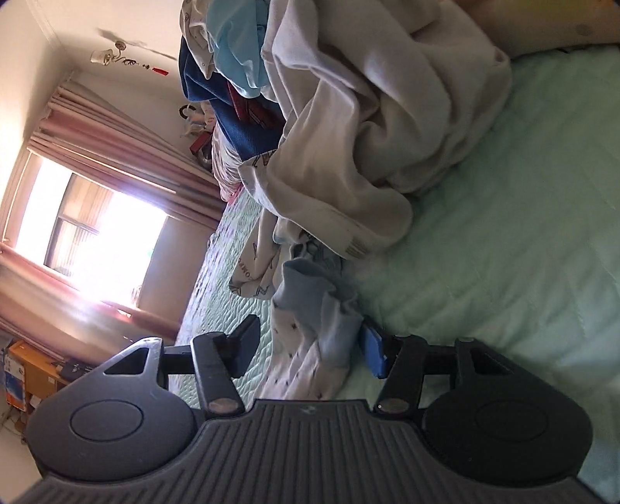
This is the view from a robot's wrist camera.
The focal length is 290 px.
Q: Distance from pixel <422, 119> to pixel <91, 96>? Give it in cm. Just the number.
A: 288.0
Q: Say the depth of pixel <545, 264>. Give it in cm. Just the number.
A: 6.9
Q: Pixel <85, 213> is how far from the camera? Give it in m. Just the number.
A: 2.389
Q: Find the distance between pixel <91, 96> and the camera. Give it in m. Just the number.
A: 1.721
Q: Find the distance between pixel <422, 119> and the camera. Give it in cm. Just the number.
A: 10.1
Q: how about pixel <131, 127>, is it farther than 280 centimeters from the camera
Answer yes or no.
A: no
